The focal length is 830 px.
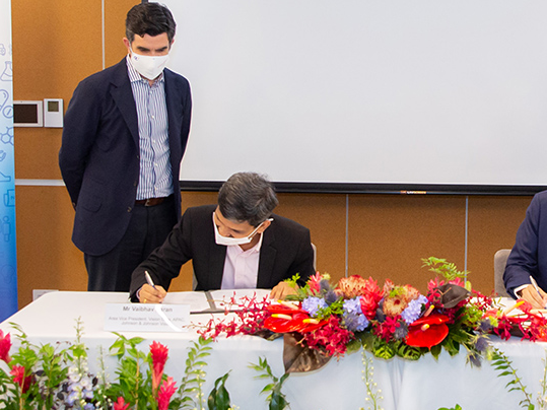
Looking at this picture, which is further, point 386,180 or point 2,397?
point 386,180

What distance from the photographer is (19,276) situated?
4.41 metres

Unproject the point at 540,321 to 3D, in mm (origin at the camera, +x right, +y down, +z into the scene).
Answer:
(688, 303, 2091)

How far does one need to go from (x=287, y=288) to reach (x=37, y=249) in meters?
2.31

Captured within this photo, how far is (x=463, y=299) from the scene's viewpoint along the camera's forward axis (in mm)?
2012

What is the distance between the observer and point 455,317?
81.3 inches

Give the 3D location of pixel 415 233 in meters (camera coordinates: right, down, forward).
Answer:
(0.70, 0.14, 4.07)

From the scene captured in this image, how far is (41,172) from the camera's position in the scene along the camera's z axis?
433 cm

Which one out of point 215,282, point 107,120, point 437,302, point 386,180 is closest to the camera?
point 437,302

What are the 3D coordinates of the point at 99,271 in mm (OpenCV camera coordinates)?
(-682, 261, 3498)

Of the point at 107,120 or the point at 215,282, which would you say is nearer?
the point at 215,282

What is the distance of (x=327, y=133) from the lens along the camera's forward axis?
393cm

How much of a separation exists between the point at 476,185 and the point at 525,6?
869 mm

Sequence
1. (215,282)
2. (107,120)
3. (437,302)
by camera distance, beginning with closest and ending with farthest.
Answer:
(437,302) → (215,282) → (107,120)

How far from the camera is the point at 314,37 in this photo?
3.85 meters

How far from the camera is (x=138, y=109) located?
3341 mm

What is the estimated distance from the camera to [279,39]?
3.88 m

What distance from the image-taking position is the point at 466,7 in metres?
3.70

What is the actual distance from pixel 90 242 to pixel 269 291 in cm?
105

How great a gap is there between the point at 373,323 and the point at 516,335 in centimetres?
38

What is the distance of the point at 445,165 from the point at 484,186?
0.21 metres

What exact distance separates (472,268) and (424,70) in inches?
40.1

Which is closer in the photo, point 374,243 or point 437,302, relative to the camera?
point 437,302
